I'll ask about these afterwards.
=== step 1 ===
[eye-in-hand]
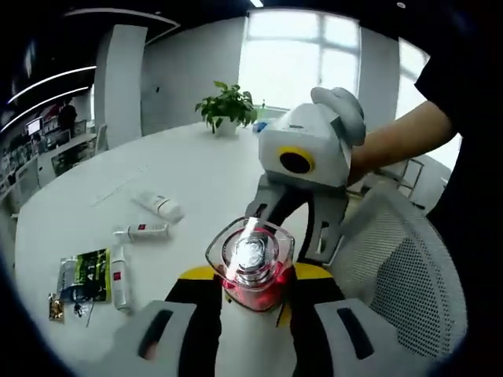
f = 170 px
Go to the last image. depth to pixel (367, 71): 1527 mm
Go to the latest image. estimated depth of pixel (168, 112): 2783 mm
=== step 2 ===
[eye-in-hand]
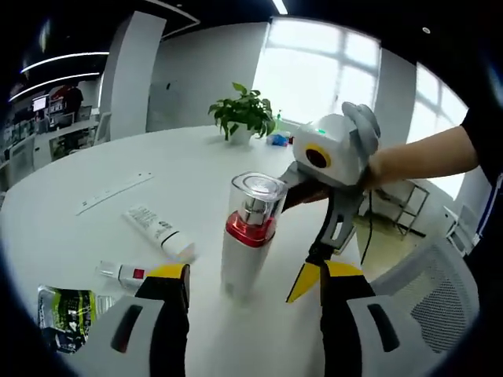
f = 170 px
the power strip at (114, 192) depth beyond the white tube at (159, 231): 88 mm
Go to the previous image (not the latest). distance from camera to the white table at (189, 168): 553 mm
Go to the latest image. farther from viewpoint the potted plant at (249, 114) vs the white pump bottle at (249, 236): the potted plant
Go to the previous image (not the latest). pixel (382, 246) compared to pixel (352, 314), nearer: pixel (352, 314)
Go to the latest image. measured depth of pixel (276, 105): 2253 mm
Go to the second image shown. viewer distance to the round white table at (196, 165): 558 mm
